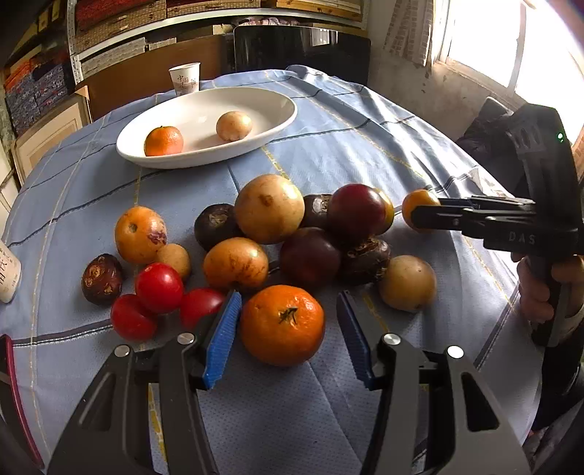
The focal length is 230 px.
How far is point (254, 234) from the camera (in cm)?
13.6
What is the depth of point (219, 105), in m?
0.332
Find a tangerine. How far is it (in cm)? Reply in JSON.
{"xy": [281, 324], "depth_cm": 9.5}
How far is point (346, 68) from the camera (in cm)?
116.2
